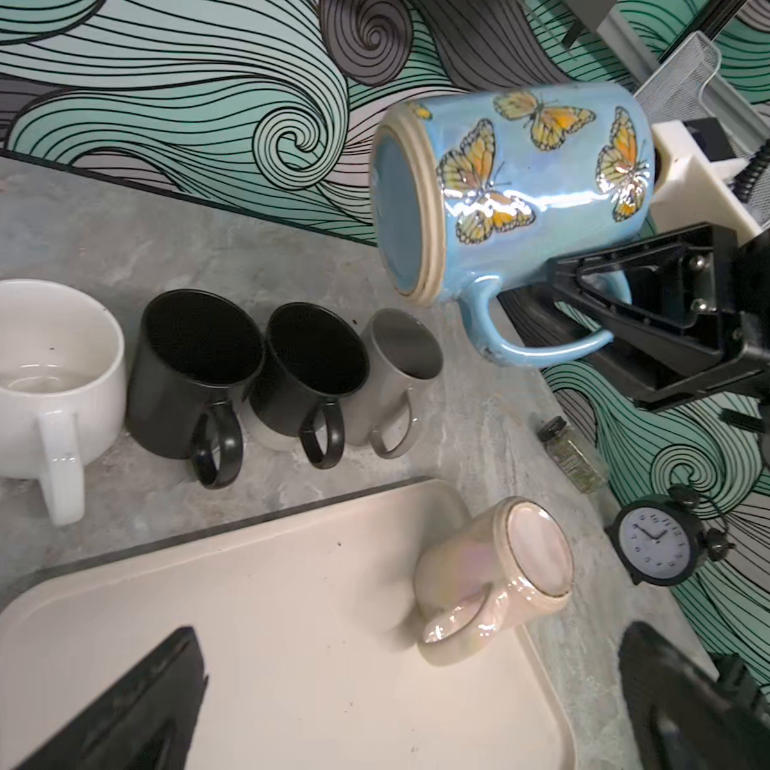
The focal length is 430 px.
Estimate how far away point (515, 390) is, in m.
0.684
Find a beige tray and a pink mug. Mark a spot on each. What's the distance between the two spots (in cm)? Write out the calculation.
Beige tray: pixel (236, 634), depth ≈ 29.6 cm
Pink mug: pixel (496, 573), depth ≈ 31.8 cm
Difference in the image plane ≈ 18.5 cm
Depth difference = 31.8 − 29.6 = 2.2 cm
Straight-line distance = √(difference in the image plane² + depth difference²) = √(18.5² + 2.2²) = 18.6 cm
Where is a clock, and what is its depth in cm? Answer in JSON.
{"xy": [656, 550], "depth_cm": 57.1}
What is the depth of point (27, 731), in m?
0.221
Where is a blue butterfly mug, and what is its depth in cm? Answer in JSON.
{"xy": [523, 193], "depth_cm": 18.0}
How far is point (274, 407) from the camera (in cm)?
34.4
